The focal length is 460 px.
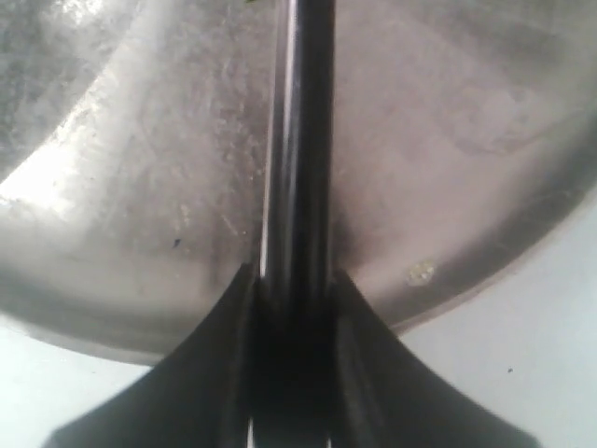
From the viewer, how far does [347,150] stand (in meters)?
0.142

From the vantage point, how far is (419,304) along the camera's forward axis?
0.141 meters

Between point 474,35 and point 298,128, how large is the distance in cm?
7.3

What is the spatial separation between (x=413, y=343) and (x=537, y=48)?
0.101 meters

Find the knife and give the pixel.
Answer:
[298, 140]

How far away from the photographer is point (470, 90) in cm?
14.2

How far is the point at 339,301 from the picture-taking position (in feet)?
0.324

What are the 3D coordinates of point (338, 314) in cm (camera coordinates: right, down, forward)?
(0.9, 2.3, 9.6)

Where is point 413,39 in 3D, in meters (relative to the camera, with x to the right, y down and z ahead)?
(0.035, -0.050, 0.140)

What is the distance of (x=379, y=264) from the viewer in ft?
0.466

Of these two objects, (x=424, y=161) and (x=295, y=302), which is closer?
(x=295, y=302)

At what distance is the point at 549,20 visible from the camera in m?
0.141

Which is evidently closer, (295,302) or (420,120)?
(295,302)

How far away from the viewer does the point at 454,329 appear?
153 mm

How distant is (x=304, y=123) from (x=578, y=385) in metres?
0.131

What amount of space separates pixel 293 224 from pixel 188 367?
0.040 meters

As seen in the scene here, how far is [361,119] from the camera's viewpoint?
14.2 cm

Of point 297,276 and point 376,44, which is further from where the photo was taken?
point 376,44
